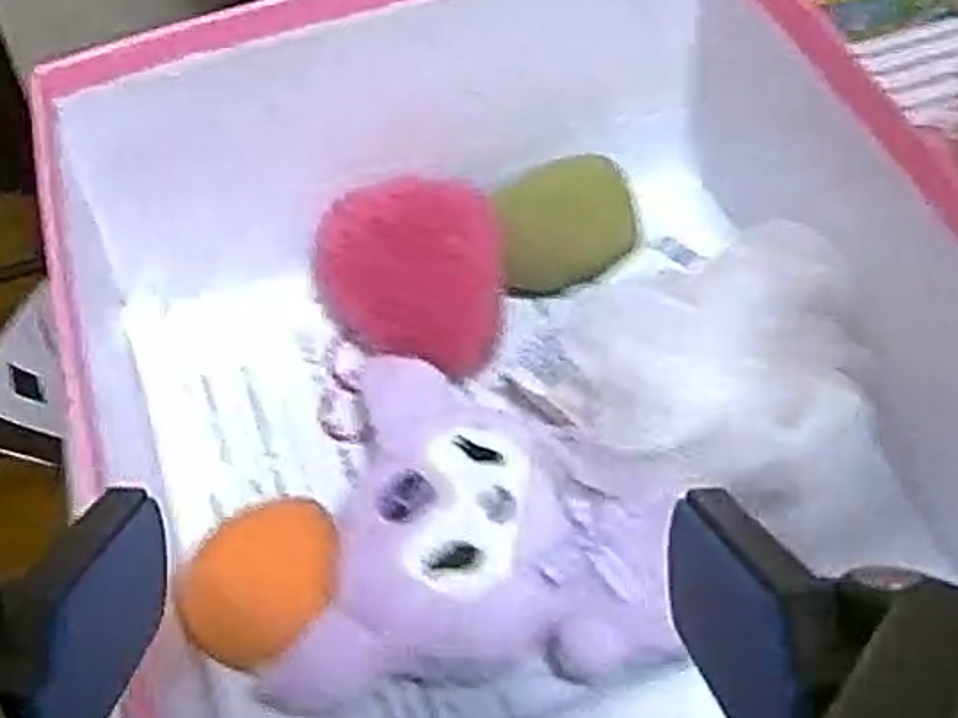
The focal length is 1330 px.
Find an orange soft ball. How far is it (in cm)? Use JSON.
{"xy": [258, 578], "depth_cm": 31.9}
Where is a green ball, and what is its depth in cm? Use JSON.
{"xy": [564, 226], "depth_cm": 40.0}
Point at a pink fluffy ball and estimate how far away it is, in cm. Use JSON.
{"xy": [404, 262], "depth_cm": 38.7}
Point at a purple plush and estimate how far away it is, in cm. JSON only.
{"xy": [480, 560], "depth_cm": 31.5}
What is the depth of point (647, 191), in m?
0.446
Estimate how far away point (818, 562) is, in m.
0.339
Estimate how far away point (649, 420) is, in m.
0.320
